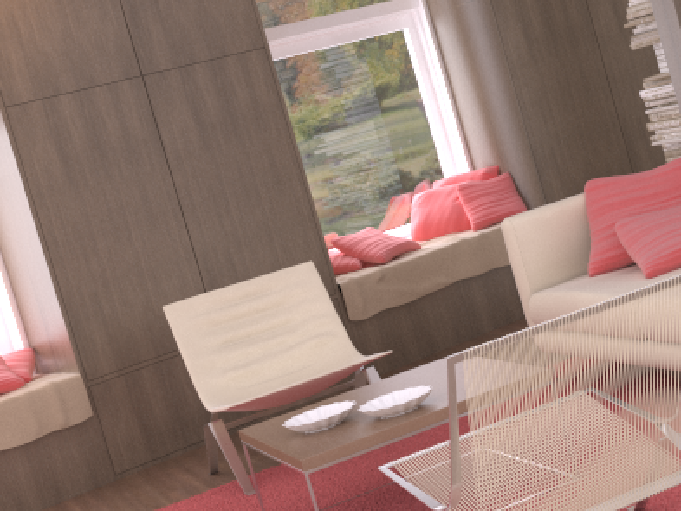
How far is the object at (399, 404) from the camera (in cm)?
490.9
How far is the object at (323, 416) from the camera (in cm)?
500.7
